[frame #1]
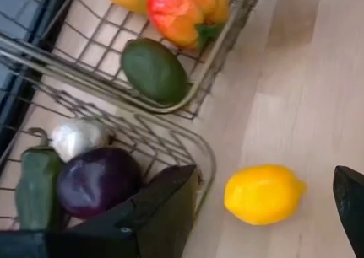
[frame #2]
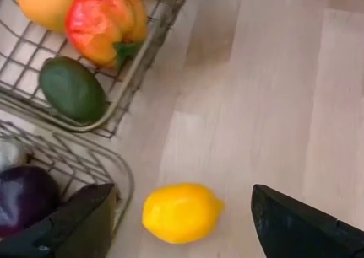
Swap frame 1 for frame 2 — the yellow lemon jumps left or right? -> left
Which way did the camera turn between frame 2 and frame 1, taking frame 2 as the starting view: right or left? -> left
